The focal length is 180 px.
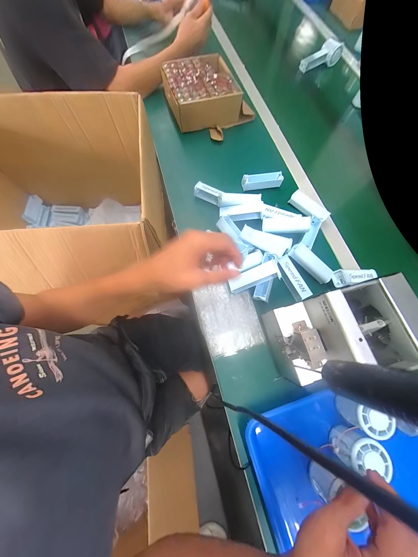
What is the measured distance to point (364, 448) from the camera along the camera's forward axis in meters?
0.271

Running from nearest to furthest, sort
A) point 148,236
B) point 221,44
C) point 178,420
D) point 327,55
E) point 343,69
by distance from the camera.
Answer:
point 148,236, point 178,420, point 221,44, point 327,55, point 343,69

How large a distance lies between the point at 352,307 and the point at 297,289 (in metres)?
0.096

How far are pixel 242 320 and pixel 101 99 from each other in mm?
606

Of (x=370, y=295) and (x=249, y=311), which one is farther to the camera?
(x=249, y=311)

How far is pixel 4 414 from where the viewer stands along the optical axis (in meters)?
0.152

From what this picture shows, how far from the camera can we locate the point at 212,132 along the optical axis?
20.95 inches

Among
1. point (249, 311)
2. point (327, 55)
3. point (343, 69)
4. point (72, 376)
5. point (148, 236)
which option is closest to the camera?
point (72, 376)

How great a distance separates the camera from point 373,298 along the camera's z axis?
0.918 ft

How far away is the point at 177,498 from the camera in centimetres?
68.1

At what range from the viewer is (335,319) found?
25.3 cm

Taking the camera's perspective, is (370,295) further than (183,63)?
No

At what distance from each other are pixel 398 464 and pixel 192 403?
44.7cm

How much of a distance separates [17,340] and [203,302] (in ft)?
0.894

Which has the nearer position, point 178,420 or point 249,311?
point 249,311

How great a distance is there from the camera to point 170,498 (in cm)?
68.0

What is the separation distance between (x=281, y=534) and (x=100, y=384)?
12.82 inches

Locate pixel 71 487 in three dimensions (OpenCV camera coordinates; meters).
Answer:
(-0.129, 0.197, 0.172)

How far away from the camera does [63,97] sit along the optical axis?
422mm

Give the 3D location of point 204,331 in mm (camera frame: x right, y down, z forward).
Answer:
(-8, 108, 371)

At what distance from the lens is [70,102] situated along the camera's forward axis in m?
0.433

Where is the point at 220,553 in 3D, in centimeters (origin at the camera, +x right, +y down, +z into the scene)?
(1.5, 37.4, 24.9)

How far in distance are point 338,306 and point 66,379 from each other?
1.191ft
